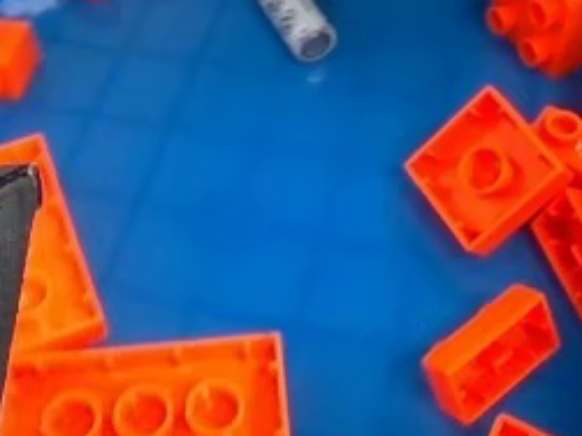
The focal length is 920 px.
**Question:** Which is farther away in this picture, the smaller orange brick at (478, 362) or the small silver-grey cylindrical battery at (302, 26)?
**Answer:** small silver-grey cylindrical battery

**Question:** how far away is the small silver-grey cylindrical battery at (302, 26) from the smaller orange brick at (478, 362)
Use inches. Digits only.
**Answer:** 4

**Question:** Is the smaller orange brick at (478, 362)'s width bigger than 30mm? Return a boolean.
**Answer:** false

